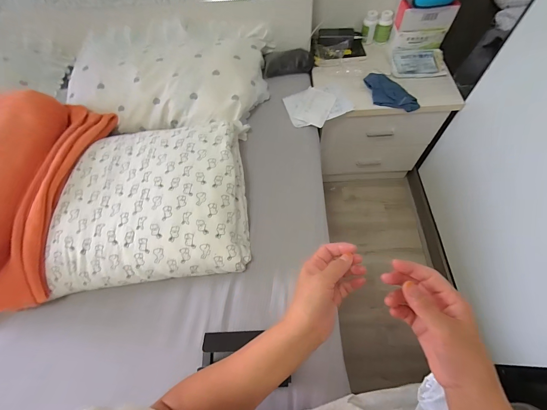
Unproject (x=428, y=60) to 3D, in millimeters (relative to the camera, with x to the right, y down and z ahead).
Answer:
(554, -519, 955)

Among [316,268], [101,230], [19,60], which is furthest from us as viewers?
[19,60]

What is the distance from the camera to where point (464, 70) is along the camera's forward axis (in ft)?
3.384

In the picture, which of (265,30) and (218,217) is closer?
(218,217)

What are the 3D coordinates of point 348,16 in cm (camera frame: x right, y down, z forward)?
(28.0, -70.4, 99.6)

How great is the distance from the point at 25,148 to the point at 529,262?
1.354 m

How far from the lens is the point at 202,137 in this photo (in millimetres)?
694

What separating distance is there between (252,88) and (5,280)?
0.795 metres

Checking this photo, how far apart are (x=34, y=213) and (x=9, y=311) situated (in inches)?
9.60

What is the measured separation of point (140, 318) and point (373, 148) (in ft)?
3.227

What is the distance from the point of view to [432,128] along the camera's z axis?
3.211 feet

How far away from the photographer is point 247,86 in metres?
0.824

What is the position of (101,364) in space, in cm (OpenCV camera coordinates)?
(-40.0, 37.1, 62.0)

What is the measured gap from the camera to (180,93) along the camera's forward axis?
784 millimetres

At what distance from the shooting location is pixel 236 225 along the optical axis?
0.649 meters

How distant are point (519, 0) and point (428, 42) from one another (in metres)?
0.262

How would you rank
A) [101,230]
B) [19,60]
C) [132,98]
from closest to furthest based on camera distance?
[101,230] → [132,98] → [19,60]

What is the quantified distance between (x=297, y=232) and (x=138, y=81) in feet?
2.177

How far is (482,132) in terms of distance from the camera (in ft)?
2.788

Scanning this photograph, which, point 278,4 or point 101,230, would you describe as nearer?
point 101,230

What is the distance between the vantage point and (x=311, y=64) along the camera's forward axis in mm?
976

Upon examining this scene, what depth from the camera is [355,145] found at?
1.048 metres

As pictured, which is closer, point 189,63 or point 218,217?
point 218,217
